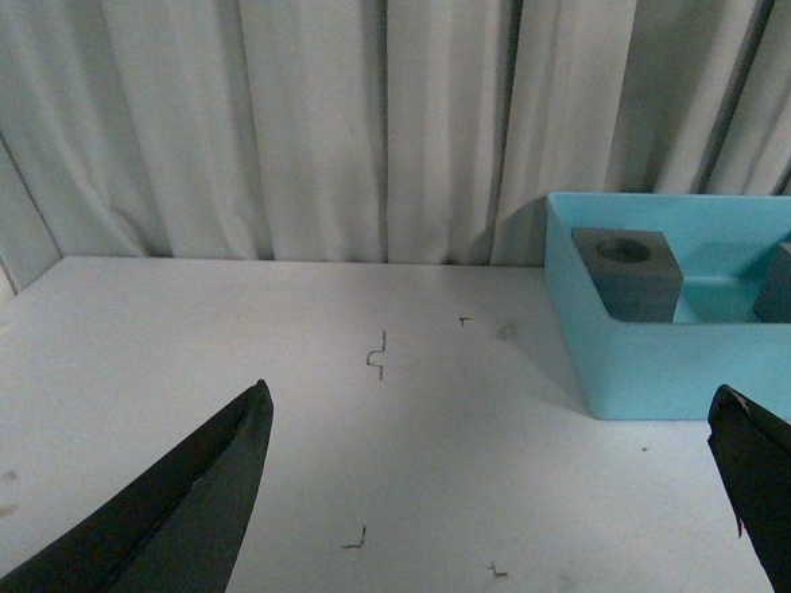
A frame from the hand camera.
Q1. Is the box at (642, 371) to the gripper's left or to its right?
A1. Right

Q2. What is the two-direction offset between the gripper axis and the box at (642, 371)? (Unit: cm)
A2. 14.8cm to the right and 18.9cm down

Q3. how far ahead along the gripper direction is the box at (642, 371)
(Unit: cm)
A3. 23.1cm

